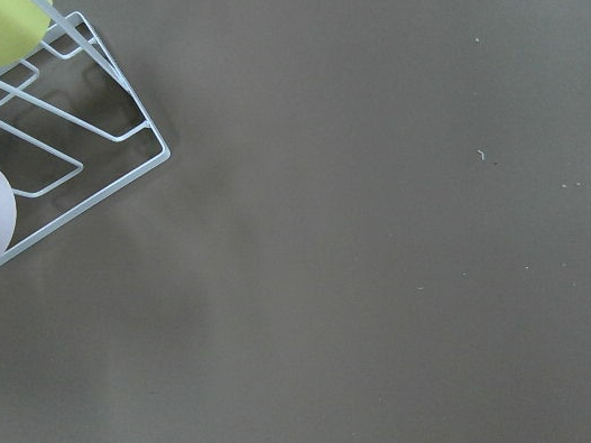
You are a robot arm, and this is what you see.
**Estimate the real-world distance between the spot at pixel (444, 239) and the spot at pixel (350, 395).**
12.8cm

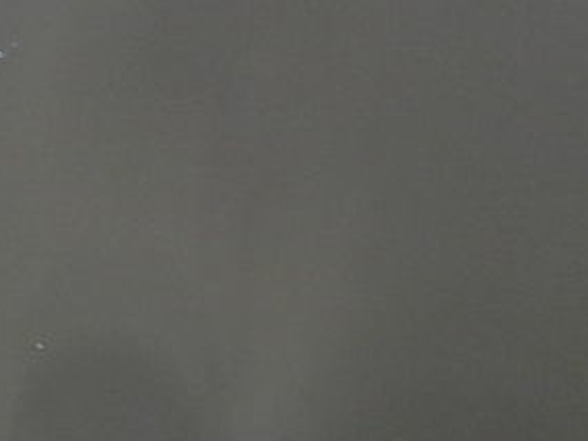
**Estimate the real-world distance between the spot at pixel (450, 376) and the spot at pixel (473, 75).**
9.3cm

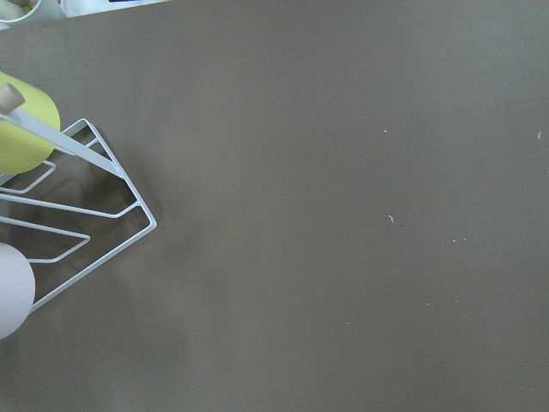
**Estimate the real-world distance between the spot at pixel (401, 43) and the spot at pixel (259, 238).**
24.5cm

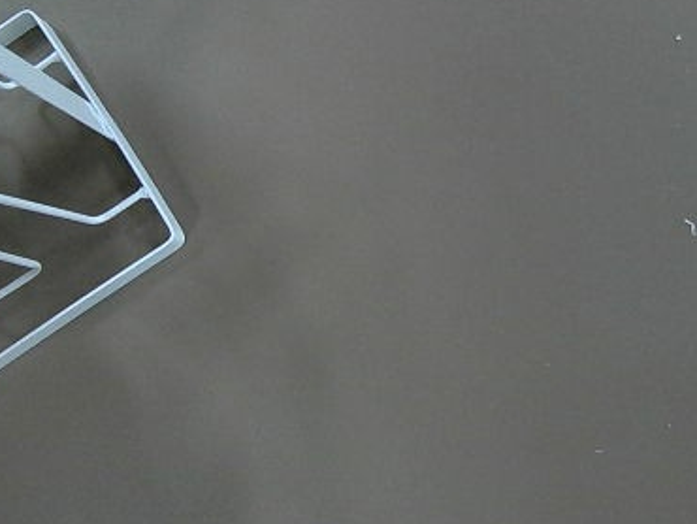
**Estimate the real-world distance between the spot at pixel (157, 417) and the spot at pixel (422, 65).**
19.9cm

